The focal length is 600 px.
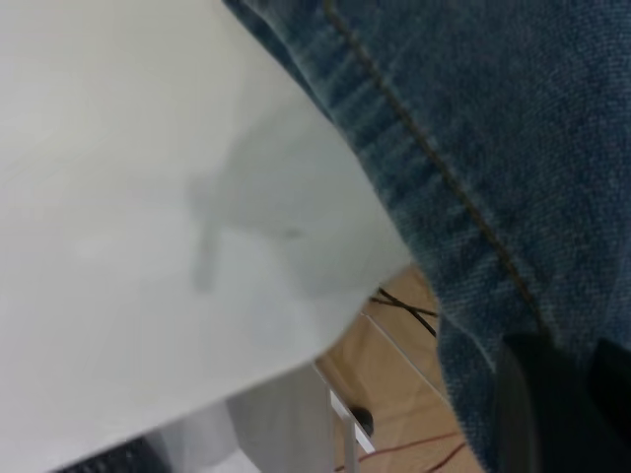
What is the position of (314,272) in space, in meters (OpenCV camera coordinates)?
(-0.003, 0.011, 0.232)

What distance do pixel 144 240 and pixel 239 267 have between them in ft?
0.12

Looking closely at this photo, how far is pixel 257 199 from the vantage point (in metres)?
0.22

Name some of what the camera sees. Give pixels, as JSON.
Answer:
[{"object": "stitched leg hem", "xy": [473, 227]}, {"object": "wooden floor", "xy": [394, 384]}]

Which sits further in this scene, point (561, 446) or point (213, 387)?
point (213, 387)

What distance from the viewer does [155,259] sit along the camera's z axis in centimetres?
23.8

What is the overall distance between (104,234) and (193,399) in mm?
81

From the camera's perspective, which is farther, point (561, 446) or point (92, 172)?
point (92, 172)

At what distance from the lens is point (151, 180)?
22.5cm

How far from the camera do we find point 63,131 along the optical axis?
222mm

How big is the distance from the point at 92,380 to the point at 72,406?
1.7cm

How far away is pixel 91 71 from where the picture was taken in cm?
21.3

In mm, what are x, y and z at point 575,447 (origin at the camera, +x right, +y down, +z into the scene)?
(36, 29, 86)

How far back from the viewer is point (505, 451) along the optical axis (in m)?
0.12

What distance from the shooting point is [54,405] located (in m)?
0.27

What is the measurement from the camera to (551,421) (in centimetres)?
9.3

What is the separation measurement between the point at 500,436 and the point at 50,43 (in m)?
0.19
